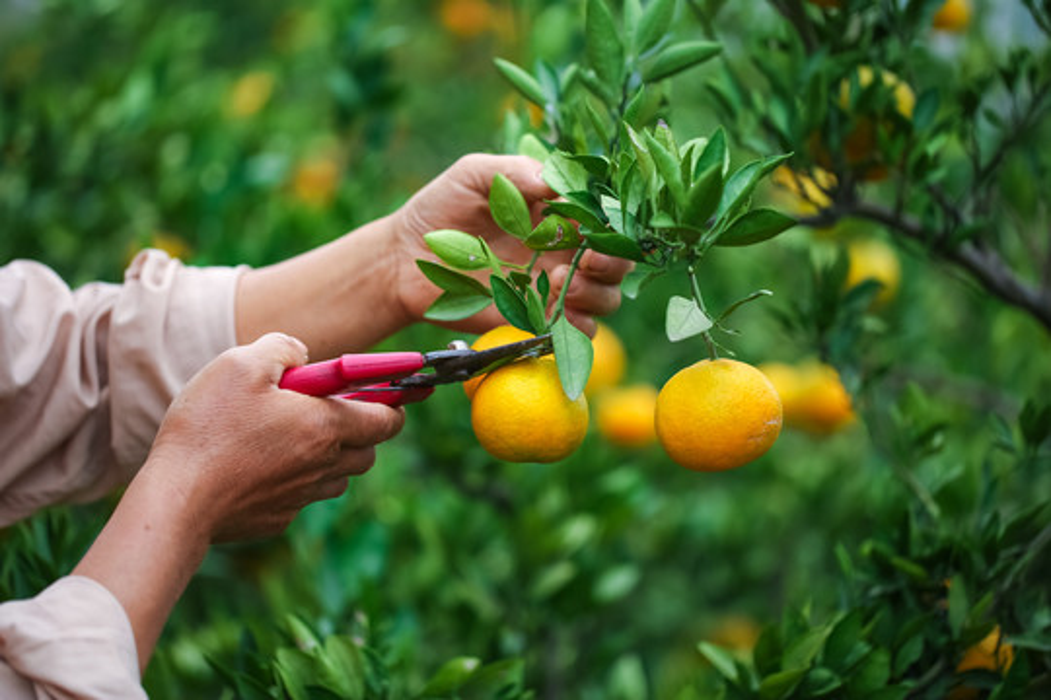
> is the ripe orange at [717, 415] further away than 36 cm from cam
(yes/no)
Yes
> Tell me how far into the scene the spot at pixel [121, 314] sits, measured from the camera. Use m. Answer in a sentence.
Measured from the camera, the spot at pixel [121, 314] is 0.979 m away.
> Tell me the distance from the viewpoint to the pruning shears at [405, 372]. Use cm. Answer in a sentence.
Looking through the camera, the pruning shears at [405, 372] is about 82.0 cm away.
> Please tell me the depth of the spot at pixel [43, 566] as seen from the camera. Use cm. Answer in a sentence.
Along the camera's viewing axis, the spot at pixel [43, 566] is 97.0 cm out.
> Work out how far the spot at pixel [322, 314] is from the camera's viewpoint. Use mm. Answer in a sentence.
The camera is separated from the spot at pixel [322, 314] by 989 mm.
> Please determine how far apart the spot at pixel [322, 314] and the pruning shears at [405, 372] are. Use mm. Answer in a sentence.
As the crow flies, the spot at pixel [322, 314] to the pruning shears at [405, 372] is 185 mm.
